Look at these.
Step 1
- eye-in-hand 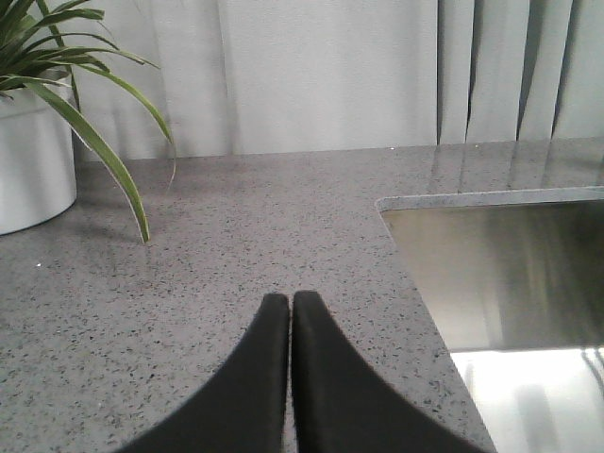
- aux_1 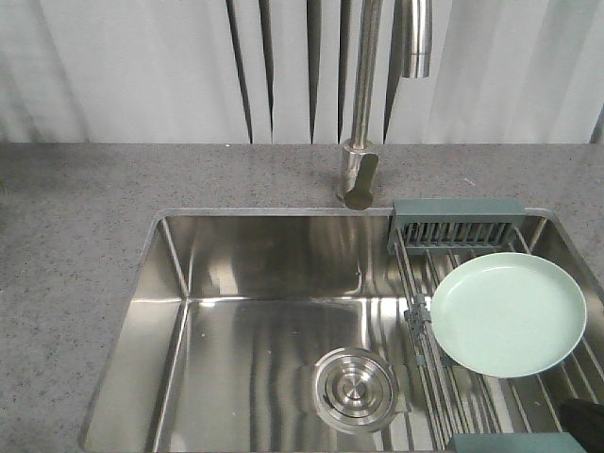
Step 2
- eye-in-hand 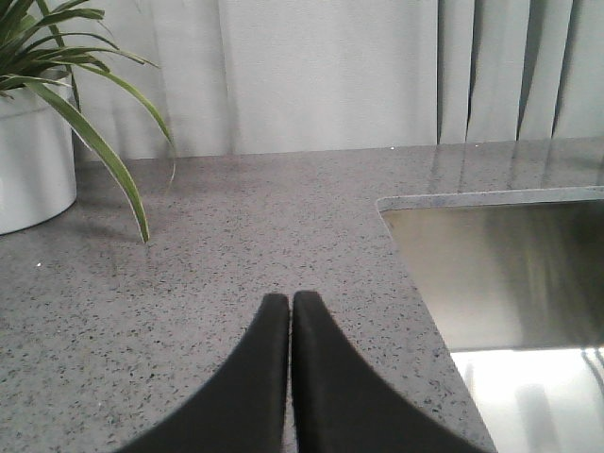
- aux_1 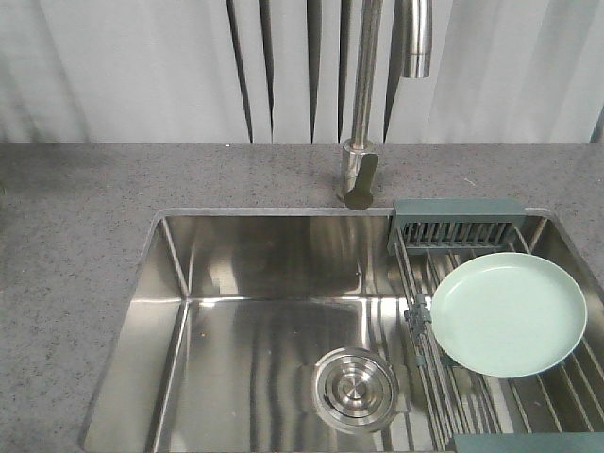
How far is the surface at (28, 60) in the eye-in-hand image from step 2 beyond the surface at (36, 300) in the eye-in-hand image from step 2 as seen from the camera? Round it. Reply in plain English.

Relative to the surface at (36, 300) in the eye-in-hand image from step 2, the surface at (28, 60) in the eye-in-hand image from step 2 is further back by 0.11 m.

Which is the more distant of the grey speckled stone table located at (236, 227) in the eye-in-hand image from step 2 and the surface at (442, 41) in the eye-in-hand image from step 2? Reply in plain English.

Of the grey speckled stone table located at (236, 227) in the eye-in-hand image from step 2 and the surface at (442, 41) in the eye-in-hand image from step 2, the camera is farther from the surface at (442, 41) in the eye-in-hand image from step 2.

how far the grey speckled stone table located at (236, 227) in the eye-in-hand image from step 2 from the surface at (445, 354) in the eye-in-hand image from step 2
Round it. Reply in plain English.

In the real scene, the grey speckled stone table located at (236, 227) in the eye-in-hand image from step 2 and the surface at (445, 354) in the eye-in-hand image from step 2 are separated by 0.23 m, point to point.

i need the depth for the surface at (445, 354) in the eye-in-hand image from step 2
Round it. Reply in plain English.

The surface at (445, 354) in the eye-in-hand image from step 2 sits 0.27 m from the camera.

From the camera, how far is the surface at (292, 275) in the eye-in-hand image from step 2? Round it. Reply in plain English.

The distance from the camera to the surface at (292, 275) in the eye-in-hand image from step 2 is 0.36 m.

